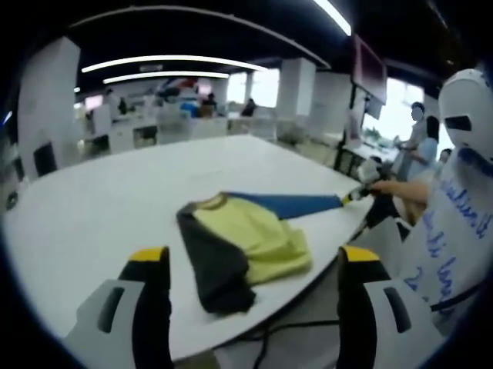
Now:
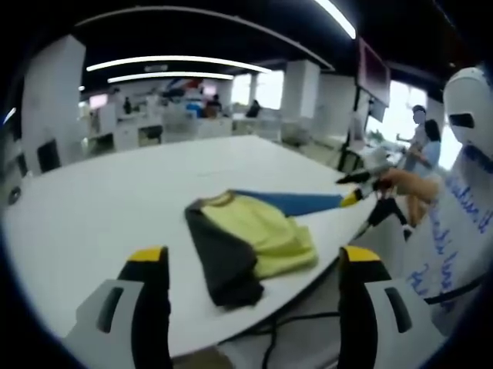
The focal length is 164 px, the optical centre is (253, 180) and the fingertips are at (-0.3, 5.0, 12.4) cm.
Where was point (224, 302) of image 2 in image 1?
[215, 309]
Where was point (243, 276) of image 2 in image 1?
[235, 281]
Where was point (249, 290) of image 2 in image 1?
[241, 297]
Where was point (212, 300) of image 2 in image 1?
[203, 307]
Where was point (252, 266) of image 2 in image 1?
[244, 272]
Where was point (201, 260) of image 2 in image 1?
[192, 265]
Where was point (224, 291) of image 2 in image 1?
[215, 298]
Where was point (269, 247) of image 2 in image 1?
[262, 252]
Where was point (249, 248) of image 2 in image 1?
[241, 253]
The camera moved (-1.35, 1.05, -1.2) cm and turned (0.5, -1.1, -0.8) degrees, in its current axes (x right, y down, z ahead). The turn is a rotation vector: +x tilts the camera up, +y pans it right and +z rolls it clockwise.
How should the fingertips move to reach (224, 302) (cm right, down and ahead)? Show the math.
In image 1: (215, 309)
Lens distortion: too large to triangulate
Depth ≈ 21.6 cm
Right of the camera ≈ -4.8 cm
Down from the camera ≈ 20.7 cm
From the fingertips = (right, down, depth) − fingertips = (-4.8, 20.7, 21.6) − (-0.3, 5.0, 12.4) = (-4.5, 15.7, 9.2) cm
Between the fingers? no
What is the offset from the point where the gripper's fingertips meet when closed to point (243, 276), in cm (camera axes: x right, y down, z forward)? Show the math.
In image 1: (235, 281)
Lens distortion: too large to triangulate
Depth ≈ 26.3 cm
Right of the camera ≈ -1.8 cm
Down from the camera ≈ 17.7 cm
From the fingertips = (right, down, depth) − fingertips = (-1.8, 17.7, 26.3) − (-0.3, 5.0, 12.4) = (-1.5, 12.7, 13.9) cm
Between the fingers? no
